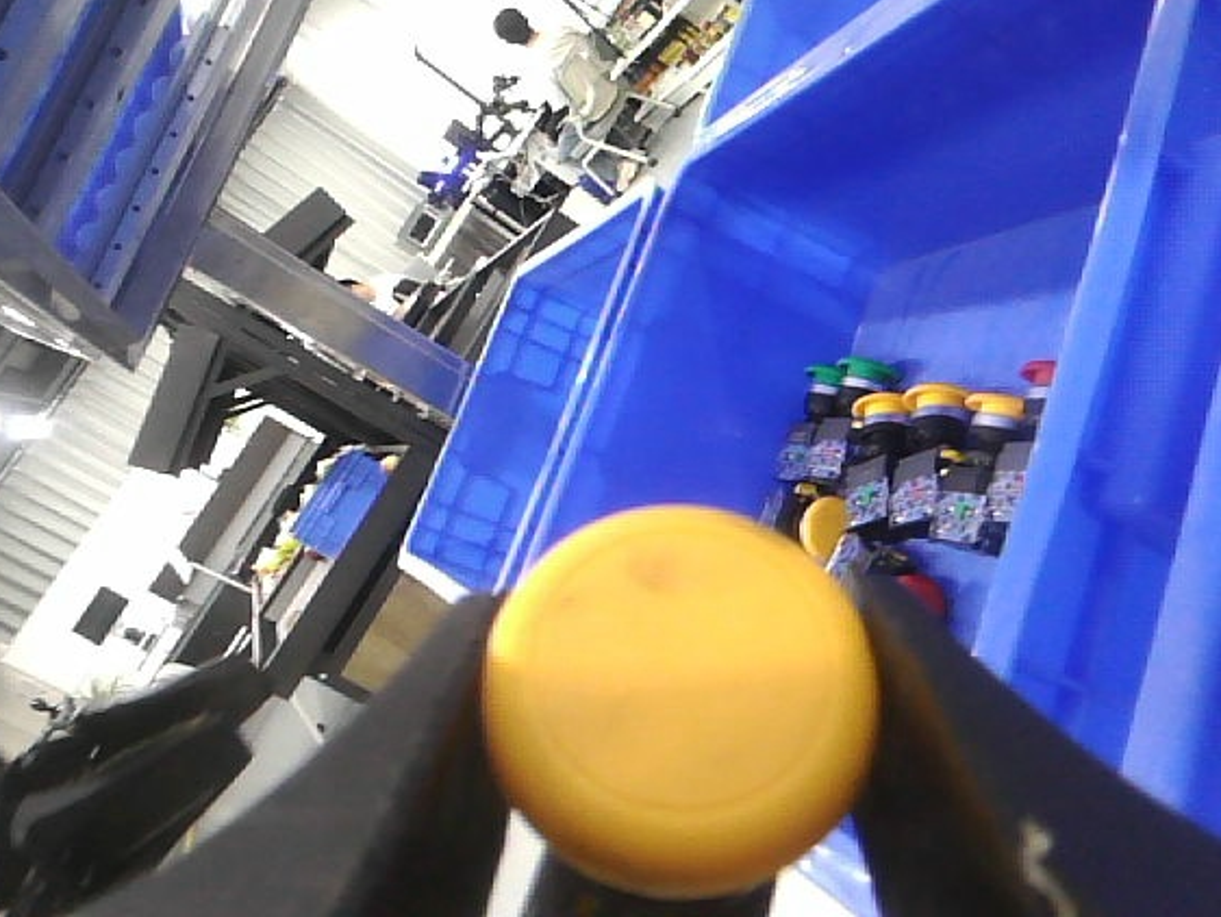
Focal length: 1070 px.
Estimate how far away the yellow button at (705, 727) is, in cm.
10.2
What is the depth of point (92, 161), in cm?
69.1
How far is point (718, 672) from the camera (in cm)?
10.1
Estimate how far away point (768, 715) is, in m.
0.10
